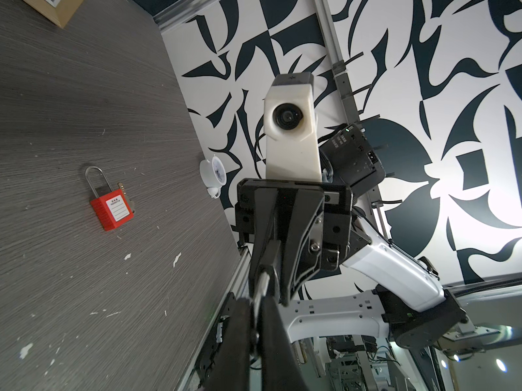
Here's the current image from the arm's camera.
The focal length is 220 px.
end effector lateral offset to the red padlock - Left 19.6 cm.
approach-axis distance from the fingertips to the red padlock - 20.4 cm.
